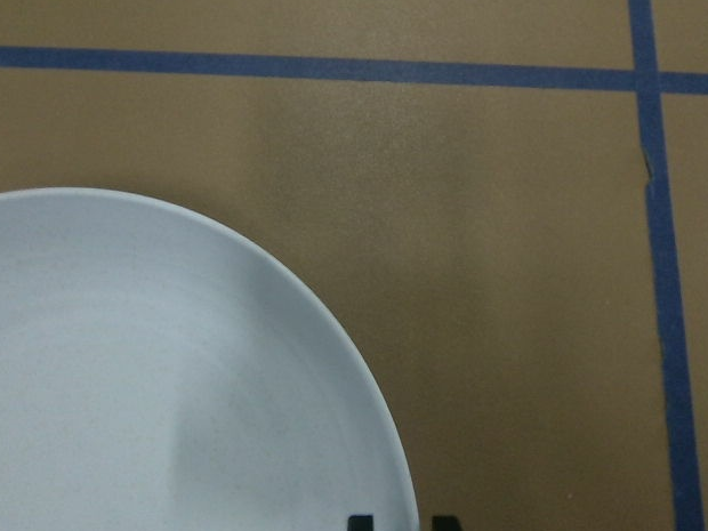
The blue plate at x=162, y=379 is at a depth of 18.4 cm.
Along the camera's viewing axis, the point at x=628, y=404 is 18.6 cm out.
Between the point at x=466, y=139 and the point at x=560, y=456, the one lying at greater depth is the point at x=466, y=139.
